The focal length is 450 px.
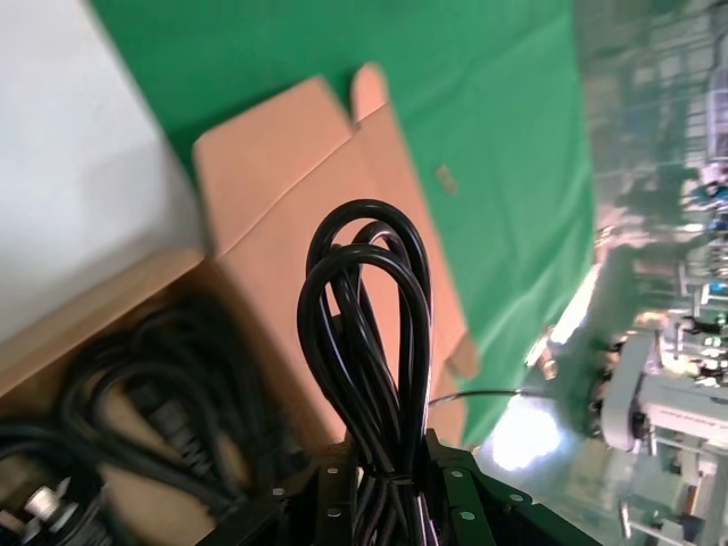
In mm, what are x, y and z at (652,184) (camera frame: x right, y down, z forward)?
(2629, -837, 4060)

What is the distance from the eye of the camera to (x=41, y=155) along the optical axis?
0.640 feet

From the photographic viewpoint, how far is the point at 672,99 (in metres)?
4.220

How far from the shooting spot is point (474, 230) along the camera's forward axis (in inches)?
18.33

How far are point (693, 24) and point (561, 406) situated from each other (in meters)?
3.968

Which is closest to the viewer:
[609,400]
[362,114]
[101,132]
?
[101,132]

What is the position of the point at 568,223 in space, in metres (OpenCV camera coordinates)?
(0.290, -0.075, 0.639)

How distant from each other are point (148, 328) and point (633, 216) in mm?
4236

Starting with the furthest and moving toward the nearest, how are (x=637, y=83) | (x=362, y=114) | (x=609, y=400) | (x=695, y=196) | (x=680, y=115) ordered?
(x=695, y=196)
(x=680, y=115)
(x=637, y=83)
(x=609, y=400)
(x=362, y=114)

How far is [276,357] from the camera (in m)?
0.234

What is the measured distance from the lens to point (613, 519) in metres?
3.526

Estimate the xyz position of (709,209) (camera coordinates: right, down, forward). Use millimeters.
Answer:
(4192, -807, 5389)

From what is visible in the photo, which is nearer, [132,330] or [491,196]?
[132,330]

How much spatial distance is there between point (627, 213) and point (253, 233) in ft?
13.216

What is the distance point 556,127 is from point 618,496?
13.063 ft

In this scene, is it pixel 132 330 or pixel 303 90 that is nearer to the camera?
pixel 132 330

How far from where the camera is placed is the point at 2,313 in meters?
0.190

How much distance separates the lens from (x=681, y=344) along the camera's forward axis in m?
3.826

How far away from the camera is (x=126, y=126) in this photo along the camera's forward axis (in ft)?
0.719

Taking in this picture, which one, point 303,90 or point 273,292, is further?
point 303,90

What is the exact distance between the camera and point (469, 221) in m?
0.457

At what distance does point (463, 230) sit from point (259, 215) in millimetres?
267

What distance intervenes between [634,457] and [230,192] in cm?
455.6
